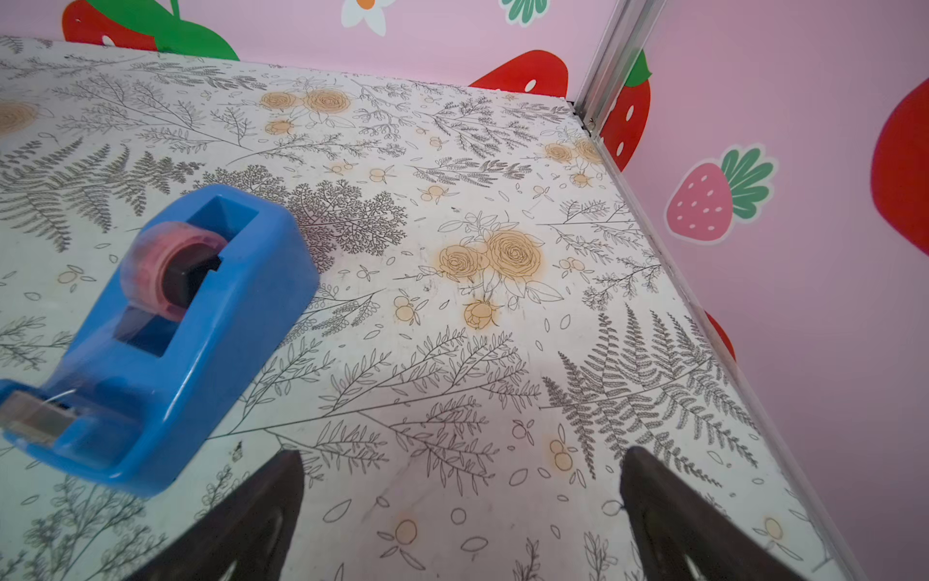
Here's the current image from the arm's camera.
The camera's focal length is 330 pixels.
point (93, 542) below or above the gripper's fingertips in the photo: below
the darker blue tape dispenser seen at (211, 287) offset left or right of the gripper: 101 mm to the left
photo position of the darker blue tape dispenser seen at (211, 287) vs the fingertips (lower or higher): higher
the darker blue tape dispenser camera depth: 132 mm
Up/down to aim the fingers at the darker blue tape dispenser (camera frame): up
